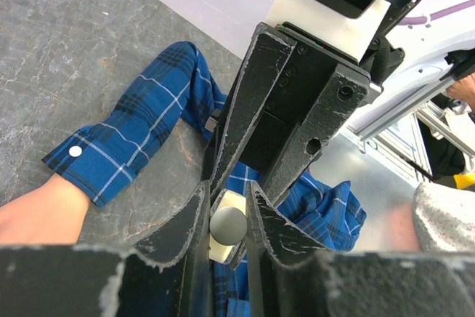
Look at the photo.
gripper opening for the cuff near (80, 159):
0.052 meters
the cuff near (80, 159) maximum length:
0.081 meters
